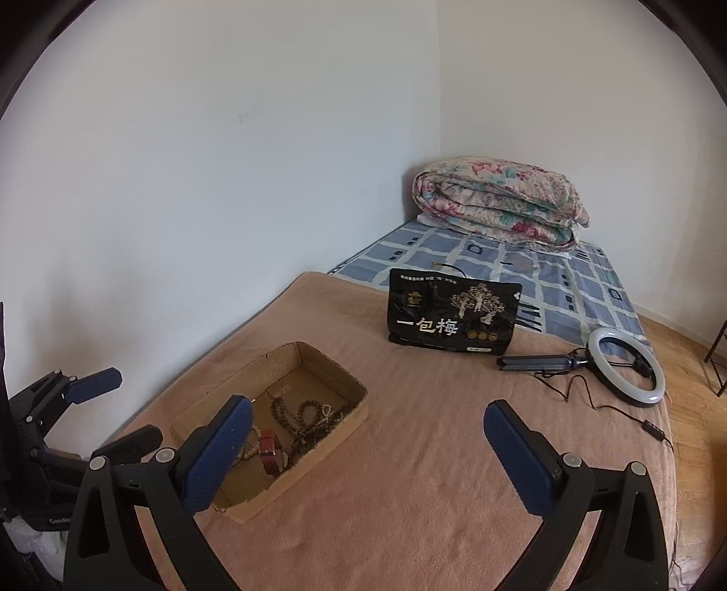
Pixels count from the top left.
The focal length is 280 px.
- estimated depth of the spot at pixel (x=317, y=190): 26.6in.
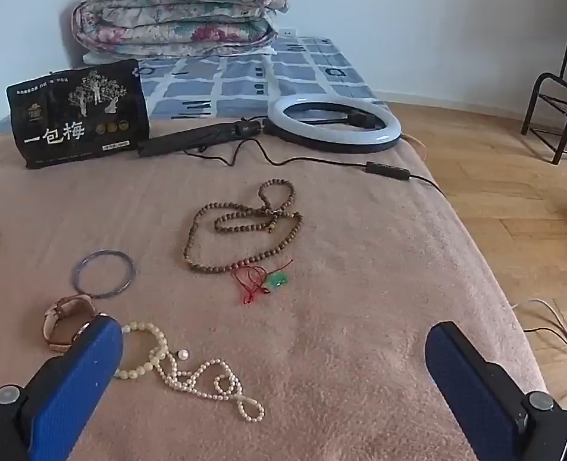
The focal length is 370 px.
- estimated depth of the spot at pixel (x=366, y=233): 16.8in.
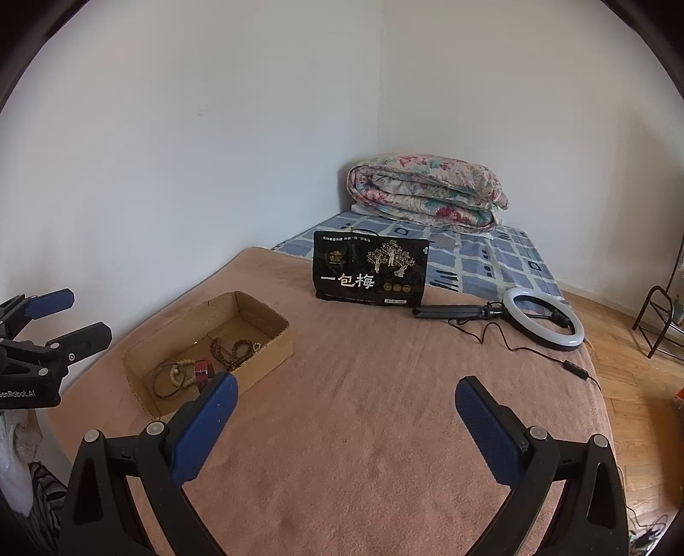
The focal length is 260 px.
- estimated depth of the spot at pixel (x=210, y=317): 17.7in.
